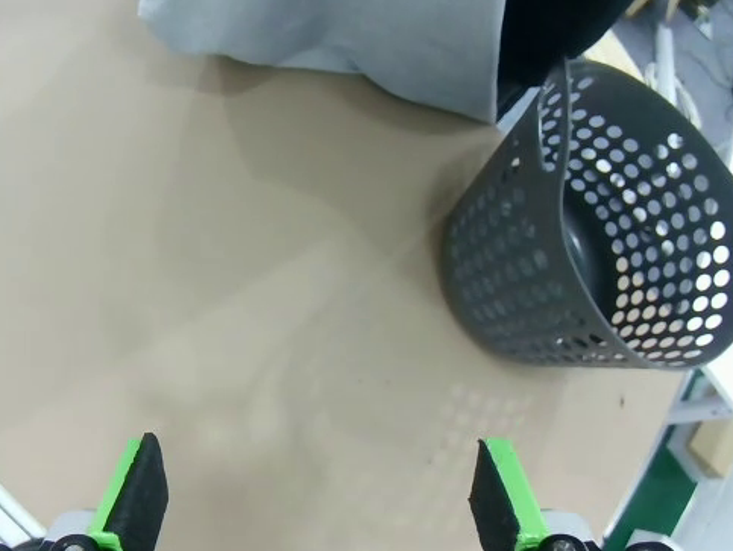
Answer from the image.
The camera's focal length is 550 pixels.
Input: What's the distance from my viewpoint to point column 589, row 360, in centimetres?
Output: About 39.3 centimetres
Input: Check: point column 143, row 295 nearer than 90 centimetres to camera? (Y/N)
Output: Y
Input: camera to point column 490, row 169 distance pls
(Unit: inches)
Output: About 16.2 inches
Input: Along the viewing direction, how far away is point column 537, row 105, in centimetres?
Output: About 33.6 centimetres
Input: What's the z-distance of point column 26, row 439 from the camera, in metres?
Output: About 0.369 metres
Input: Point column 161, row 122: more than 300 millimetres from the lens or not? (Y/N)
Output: Y
